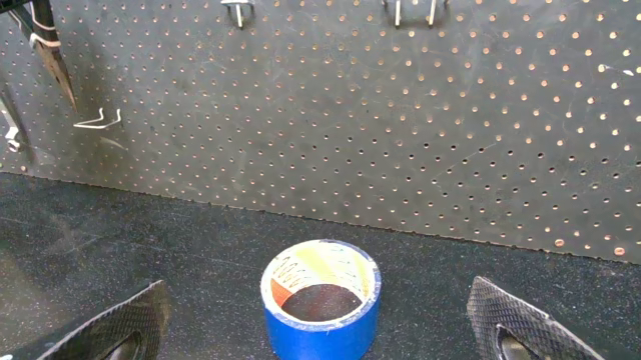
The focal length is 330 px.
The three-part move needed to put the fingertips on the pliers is 274 mm to the left, 59 mm up and 267 mm forward.
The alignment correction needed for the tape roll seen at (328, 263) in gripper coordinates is 5 mm to the right and 124 mm down.
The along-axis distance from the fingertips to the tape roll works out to 146 mm.
